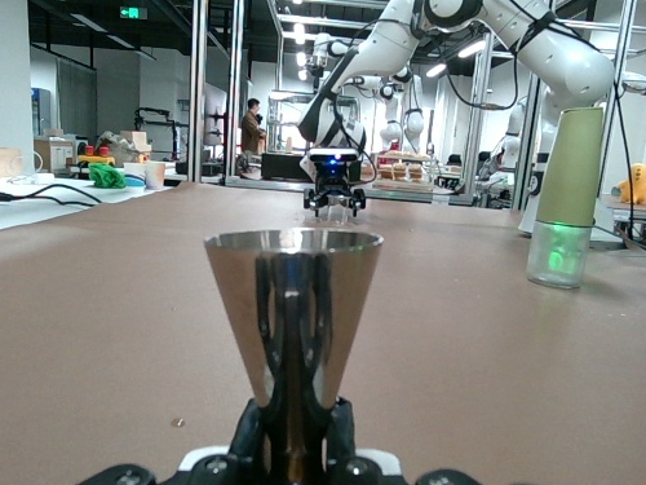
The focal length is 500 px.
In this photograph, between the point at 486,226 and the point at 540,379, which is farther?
the point at 486,226

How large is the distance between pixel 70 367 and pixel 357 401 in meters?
0.189

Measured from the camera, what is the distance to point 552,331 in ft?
1.559

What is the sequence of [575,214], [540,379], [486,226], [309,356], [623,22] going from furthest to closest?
[623,22] → [486,226] → [575,214] → [540,379] → [309,356]

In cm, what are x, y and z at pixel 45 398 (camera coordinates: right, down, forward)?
(-16.0, 9.0, 28.6)

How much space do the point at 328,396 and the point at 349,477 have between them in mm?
23

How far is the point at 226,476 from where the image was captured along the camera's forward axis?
0.113m

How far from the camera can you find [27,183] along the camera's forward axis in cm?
151.9

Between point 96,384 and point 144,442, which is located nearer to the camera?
point 144,442

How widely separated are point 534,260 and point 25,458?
638 millimetres

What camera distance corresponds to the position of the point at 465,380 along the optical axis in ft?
1.161

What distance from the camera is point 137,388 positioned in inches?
12.02

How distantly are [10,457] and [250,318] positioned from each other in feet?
0.620

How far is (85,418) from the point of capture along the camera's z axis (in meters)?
0.269

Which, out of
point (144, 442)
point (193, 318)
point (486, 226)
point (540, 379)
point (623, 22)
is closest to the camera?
point (144, 442)

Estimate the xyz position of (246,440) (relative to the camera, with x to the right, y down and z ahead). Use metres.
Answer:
(-0.021, 0.053, 0.133)

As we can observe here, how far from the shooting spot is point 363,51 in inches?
45.34

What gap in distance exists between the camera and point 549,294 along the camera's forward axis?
62.0cm

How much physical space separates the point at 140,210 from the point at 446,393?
2.891ft

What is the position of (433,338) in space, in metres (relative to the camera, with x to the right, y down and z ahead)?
(0.097, 0.084, 0.434)

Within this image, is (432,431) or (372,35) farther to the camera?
(372,35)

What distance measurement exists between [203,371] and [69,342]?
4.37 inches

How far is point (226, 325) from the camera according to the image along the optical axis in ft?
1.403
